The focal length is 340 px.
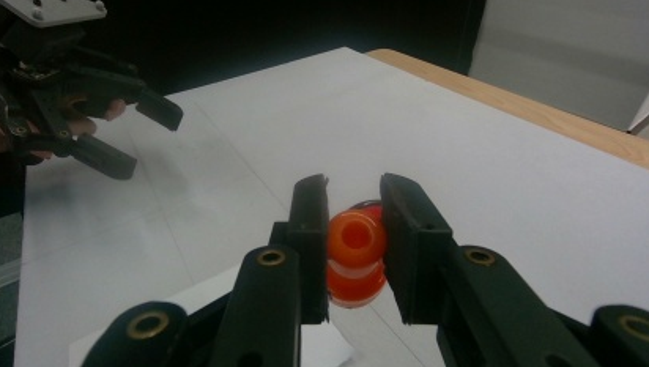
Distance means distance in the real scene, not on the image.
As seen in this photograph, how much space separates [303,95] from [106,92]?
9.76 inches

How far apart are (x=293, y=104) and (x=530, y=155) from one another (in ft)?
0.931

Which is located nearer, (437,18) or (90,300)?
(90,300)

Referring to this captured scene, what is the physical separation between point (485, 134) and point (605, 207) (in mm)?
134

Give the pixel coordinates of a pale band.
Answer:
(353, 270)

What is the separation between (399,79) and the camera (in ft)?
1.665

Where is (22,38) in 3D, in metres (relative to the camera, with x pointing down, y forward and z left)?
(-0.096, 0.225, 0.200)

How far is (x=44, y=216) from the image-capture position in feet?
1.016

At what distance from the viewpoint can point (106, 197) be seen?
0.327 meters

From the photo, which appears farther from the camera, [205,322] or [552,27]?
[552,27]

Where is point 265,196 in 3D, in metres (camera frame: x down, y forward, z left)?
(0.012, 0.318, 0.055)

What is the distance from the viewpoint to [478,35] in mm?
1575

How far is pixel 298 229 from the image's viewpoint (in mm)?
77

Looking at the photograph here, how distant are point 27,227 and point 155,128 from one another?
0.572ft

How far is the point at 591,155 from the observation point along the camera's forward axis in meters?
0.341

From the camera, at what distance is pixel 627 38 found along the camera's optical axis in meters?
1.201

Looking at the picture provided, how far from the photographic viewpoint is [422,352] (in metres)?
0.201

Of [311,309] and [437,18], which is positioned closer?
[311,309]
